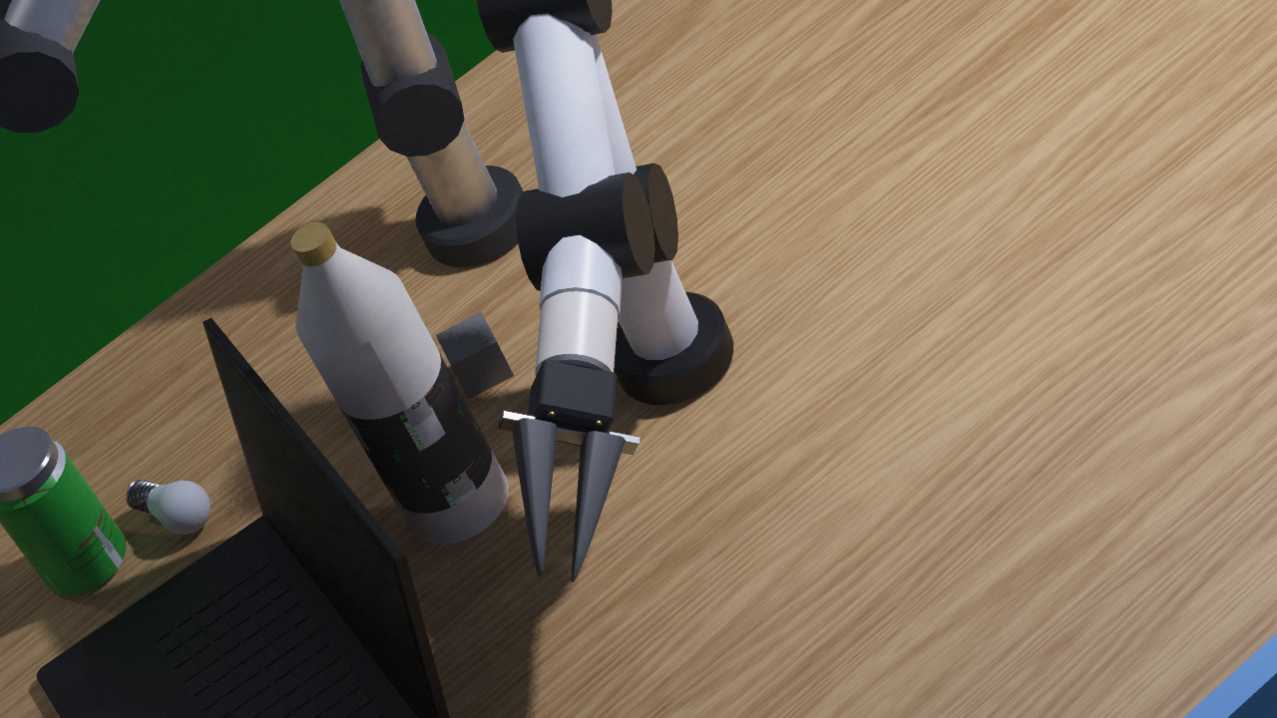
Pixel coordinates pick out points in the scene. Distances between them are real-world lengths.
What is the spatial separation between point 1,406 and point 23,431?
1.57 metres

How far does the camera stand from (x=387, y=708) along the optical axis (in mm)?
2134

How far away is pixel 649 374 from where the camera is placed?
2256 millimetres

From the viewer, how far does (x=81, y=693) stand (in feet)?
7.37

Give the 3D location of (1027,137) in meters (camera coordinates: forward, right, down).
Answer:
(2.357, 0.326, -0.186)

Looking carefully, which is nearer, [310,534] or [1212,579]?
[1212,579]

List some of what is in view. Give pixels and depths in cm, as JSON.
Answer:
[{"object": "jar", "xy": [55, 515], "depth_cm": 227.1}, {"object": "bulb", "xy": [172, 504], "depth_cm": 231.8}]

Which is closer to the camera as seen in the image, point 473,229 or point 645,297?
point 645,297

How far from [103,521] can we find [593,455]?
21.53 inches

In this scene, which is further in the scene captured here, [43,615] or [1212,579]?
[43,615]

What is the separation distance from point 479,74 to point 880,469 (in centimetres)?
69.2

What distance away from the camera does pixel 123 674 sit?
224.5 centimetres

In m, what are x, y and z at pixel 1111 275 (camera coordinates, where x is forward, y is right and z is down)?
(2.219, 0.374, -0.066)

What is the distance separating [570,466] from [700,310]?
16.6 centimetres

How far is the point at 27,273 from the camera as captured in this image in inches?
157.01

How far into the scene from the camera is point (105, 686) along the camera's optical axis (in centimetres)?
224.3

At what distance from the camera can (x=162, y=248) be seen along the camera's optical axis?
12.895 ft

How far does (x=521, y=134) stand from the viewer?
2569mm
